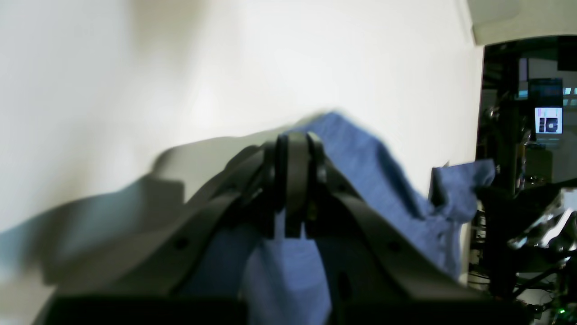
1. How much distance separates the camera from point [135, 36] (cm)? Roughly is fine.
10 centimetres or so.
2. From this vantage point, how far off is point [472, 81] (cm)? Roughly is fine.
Looks like 65 centimetres.
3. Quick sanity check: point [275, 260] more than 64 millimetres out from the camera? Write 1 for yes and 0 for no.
1
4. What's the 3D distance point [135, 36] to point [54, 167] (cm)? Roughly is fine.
Around 6 centimetres.
